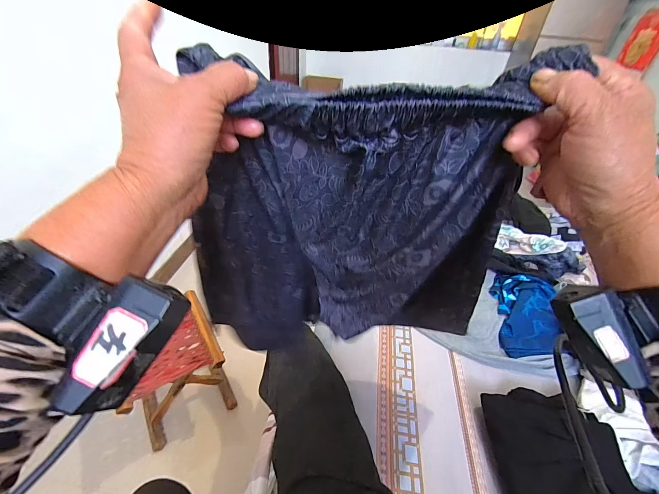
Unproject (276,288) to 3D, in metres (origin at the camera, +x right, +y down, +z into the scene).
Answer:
(-0.084, 0.065, 0.477)

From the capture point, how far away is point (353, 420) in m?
0.534

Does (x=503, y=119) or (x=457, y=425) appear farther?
(x=457, y=425)

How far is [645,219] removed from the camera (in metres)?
0.192

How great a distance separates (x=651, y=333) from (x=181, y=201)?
315 millimetres

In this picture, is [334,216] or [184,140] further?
[334,216]

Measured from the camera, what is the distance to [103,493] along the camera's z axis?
87.2 cm

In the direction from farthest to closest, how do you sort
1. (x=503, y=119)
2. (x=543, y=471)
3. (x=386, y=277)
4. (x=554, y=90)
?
(x=543, y=471) > (x=386, y=277) > (x=503, y=119) > (x=554, y=90)

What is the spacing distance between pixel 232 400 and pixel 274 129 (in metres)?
1.067

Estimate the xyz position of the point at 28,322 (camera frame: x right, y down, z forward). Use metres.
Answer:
(-0.142, 0.036, 0.143)

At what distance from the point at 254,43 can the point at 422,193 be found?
100.66 inches

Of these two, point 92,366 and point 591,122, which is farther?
point 591,122

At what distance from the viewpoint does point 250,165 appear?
0.312 meters

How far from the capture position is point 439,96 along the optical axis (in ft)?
0.714

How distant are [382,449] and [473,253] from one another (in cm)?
42.4

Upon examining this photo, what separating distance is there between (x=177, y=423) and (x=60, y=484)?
30.0 cm

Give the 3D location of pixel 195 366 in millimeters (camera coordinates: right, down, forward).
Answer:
(-383, 341, 863)

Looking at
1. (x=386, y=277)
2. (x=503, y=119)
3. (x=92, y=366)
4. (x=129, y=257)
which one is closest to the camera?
(x=92, y=366)

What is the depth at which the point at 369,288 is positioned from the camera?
0.413 meters

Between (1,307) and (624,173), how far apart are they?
344 mm

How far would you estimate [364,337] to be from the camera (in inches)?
29.80

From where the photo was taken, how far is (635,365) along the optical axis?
0.657ft

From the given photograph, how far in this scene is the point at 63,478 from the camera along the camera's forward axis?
2.785ft
